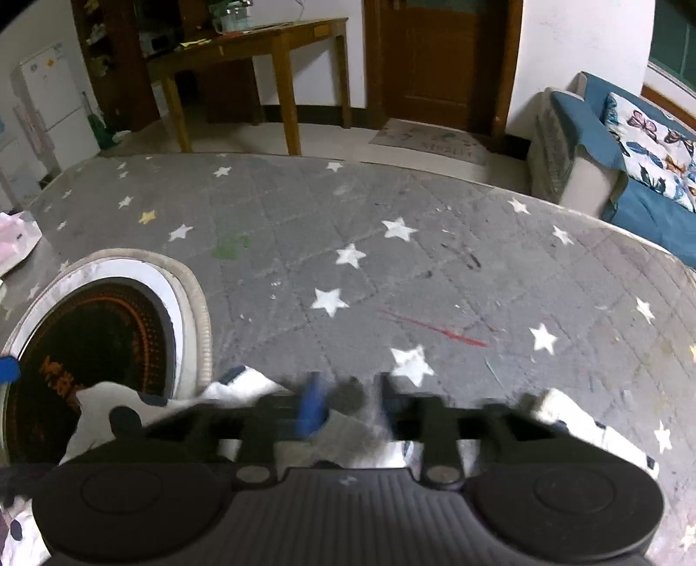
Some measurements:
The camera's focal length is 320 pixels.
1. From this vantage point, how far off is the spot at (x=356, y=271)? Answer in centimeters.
24.1 centimeters
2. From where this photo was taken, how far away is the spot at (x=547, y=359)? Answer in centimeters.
18.7 centimeters
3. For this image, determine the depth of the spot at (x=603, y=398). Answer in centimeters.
16.3 centimeters
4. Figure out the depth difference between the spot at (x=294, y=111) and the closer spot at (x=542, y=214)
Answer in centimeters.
94.4 centimeters
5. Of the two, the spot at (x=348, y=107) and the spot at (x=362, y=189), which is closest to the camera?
the spot at (x=362, y=189)
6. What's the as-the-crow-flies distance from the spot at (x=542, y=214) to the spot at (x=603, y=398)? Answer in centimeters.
19.6 centimeters
